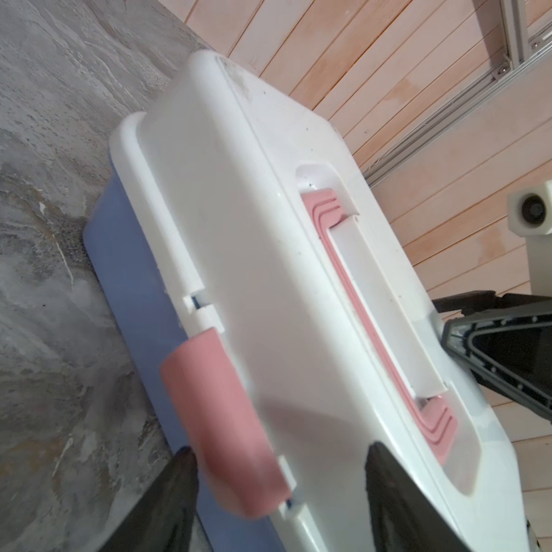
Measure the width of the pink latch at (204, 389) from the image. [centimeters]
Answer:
2.1cm, roughly.
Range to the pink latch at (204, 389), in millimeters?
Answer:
About 94mm.
